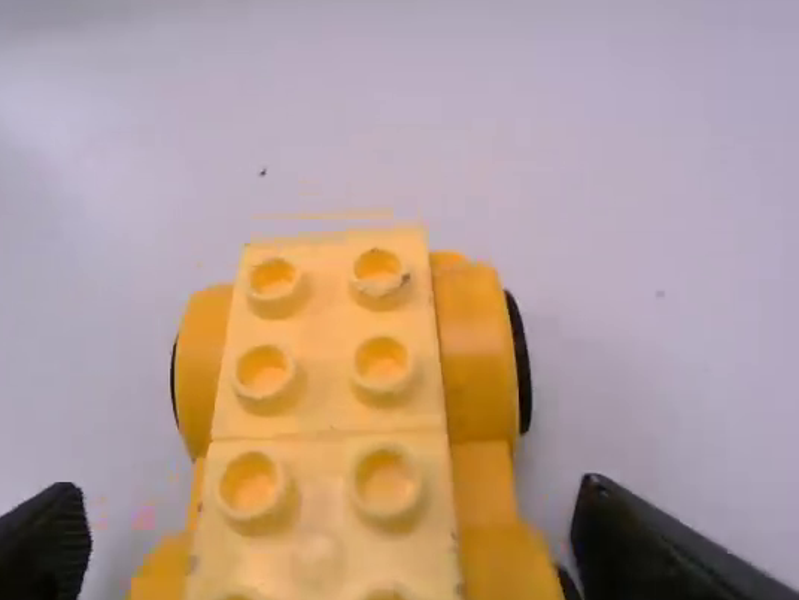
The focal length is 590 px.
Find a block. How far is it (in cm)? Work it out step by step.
Pixel: (327, 538)
Edge pixels: (194, 540), (456, 540)
Apparent span = 456 - 194 = 262 px
Actual span: about 2.9 cm
Distance from the camera = focal length * actual span / apparent span = 590 * 2.9 / 262 = 6.5 cm
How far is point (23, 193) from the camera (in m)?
0.18
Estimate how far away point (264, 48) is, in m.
0.21
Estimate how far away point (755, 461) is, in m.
0.10
